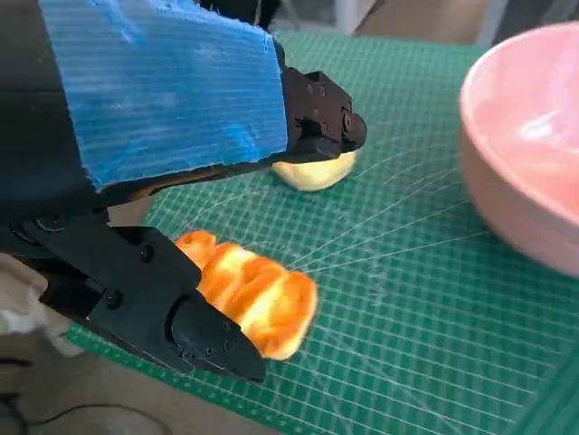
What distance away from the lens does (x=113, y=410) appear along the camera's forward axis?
0.805 m

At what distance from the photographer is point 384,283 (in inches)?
10.20

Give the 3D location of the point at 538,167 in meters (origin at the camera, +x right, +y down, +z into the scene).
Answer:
(0.204, -0.043, 0.287)

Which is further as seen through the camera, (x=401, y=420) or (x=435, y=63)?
(x=435, y=63)

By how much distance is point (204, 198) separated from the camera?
0.322m

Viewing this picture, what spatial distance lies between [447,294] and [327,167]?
13.0 cm

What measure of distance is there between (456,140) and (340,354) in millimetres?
228

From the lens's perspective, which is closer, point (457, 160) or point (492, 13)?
point (457, 160)

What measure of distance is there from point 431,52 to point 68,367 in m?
1.020

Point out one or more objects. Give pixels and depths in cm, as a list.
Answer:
- long bread [254,295]: 20.8 cm

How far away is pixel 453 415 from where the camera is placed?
208 millimetres

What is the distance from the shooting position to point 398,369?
225mm

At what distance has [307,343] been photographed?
0.788ft

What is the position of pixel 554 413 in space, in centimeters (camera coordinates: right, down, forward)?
(15.4, 11.2, 20.4)

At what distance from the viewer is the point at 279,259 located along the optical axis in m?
0.279

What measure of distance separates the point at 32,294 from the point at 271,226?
27.50 inches

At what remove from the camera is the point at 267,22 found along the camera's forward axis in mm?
1444

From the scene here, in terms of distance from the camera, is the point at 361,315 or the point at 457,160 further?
the point at 457,160
